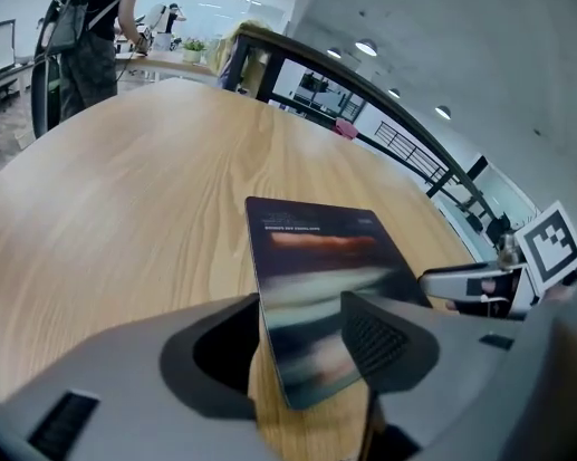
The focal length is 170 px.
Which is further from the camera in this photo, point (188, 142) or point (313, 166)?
point (313, 166)

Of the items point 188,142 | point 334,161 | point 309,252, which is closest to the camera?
point 309,252

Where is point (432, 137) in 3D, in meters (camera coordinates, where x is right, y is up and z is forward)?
(0.840, 0.521, 0.691)

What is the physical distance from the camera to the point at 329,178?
30.7 cm

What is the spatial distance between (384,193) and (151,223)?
0.454m

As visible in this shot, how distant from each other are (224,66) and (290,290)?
0.842 metres

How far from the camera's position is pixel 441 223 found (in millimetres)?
479

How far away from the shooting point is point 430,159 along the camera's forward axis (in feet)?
12.743

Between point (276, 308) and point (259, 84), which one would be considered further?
point (259, 84)

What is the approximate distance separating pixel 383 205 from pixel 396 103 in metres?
0.674

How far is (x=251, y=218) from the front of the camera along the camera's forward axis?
17.5cm

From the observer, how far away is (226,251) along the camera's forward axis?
14.3cm

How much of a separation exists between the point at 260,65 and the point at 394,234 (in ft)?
2.577

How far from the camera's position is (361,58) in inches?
131.24

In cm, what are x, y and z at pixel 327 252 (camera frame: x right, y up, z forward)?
(4.3, -2.5, 18.4)

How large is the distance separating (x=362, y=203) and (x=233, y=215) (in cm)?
23.4

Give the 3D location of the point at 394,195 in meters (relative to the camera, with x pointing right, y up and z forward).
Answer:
(0.295, 0.091, 0.410)

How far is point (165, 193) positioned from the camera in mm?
149

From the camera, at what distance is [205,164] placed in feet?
0.646

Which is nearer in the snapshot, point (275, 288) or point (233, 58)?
point (275, 288)

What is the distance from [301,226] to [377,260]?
113mm

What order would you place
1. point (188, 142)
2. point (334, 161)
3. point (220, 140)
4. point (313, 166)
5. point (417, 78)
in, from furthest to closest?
point (417, 78) → point (334, 161) → point (313, 166) → point (220, 140) → point (188, 142)

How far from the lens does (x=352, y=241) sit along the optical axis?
0.211m
